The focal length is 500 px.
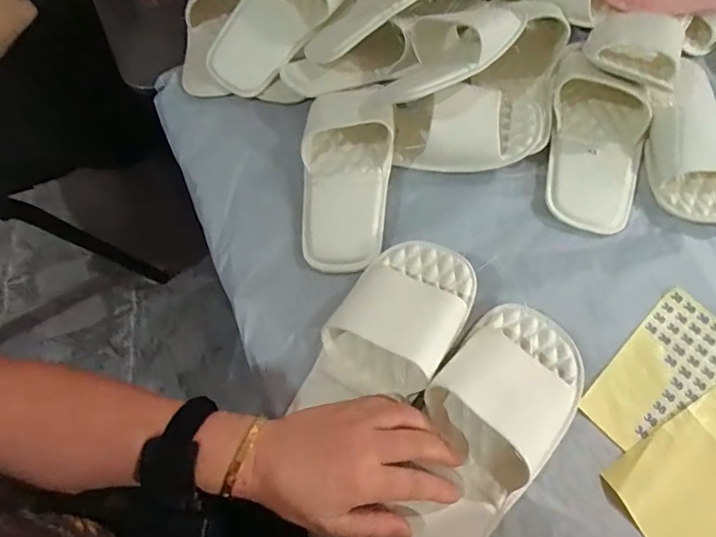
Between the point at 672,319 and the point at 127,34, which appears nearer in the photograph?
the point at 672,319

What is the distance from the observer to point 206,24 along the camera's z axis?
0.643m

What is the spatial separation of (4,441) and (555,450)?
385 mm

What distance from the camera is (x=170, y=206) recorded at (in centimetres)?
106.1

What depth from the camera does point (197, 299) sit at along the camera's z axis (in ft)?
3.925

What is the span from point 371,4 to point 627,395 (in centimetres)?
48.8

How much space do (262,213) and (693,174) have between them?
1.490 feet

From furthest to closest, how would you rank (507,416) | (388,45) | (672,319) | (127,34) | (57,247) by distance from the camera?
1. (57,247)
2. (127,34)
3. (388,45)
4. (672,319)
5. (507,416)

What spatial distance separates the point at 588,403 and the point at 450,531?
0.504 feet

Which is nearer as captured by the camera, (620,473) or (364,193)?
(620,473)

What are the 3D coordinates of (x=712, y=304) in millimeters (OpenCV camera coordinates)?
(338, 34, 457)

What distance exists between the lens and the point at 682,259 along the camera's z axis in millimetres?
469

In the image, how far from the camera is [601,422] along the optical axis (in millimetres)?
405

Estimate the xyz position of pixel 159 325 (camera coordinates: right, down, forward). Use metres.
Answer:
(-0.457, 0.128, 1.197)

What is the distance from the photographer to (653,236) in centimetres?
47.9

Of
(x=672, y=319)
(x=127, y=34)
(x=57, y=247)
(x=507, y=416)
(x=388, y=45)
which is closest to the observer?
(x=507, y=416)

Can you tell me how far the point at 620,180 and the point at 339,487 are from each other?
399 mm

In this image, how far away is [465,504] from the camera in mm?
373

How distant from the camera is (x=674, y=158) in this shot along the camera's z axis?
0.480 m

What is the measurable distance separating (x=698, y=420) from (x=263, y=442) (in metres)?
0.349

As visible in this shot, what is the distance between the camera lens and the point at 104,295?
1212 millimetres

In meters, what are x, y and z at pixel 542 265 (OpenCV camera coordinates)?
(0.178, -0.003, 0.471)

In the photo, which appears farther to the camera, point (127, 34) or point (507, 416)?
point (127, 34)
